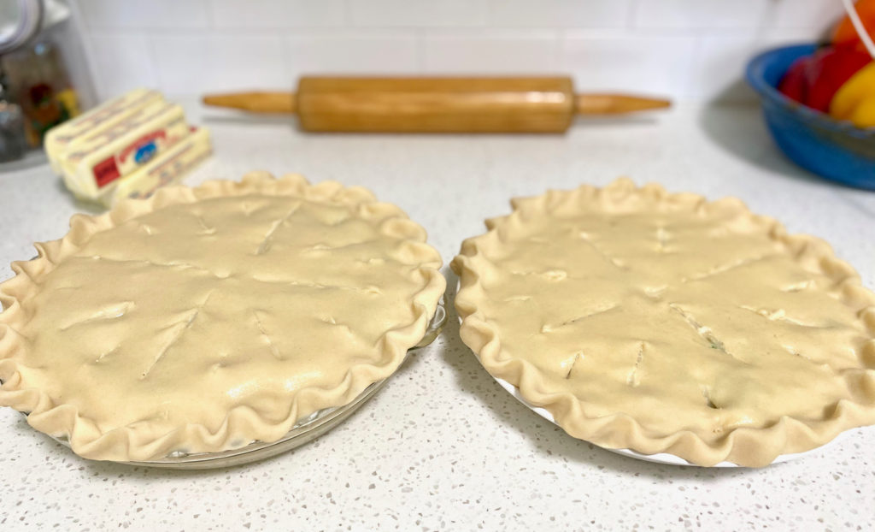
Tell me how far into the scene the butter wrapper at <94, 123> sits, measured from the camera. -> ~72.5 centimeters.
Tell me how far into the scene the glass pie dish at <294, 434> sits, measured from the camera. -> ~51.2 centimeters.
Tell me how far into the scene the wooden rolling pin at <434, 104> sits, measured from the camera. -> ~83.2 centimeters.
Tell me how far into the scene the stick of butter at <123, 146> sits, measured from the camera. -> ~70.7 centimeters.
